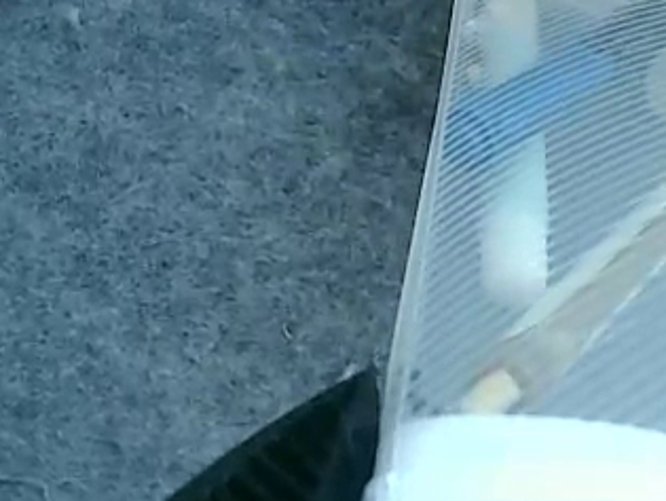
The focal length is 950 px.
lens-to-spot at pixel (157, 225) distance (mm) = 270
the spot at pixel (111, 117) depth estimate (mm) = 269
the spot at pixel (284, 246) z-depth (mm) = 268
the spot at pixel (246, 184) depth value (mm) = 268
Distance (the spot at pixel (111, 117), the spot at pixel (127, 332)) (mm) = 60
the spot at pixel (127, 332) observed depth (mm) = 273
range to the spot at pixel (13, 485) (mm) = 278
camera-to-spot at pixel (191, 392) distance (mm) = 272
